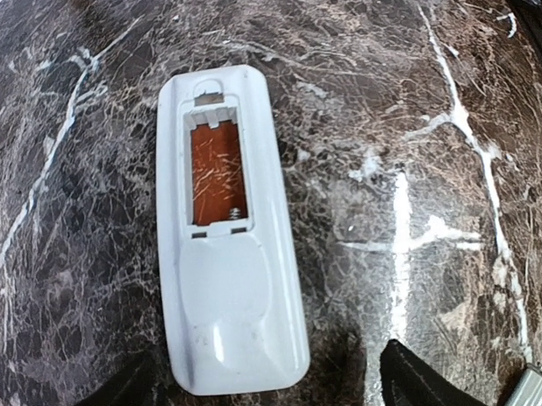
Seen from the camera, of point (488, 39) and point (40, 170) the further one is point (488, 39).
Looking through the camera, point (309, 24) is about 16 centimeters away.
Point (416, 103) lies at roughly 14 centimeters from the camera.
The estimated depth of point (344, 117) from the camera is 14 centimeters.
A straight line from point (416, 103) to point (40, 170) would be 20 centimeters long.
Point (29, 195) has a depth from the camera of 12 centimeters.
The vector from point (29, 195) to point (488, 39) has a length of 32 centimeters.
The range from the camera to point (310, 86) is 14 centimeters.
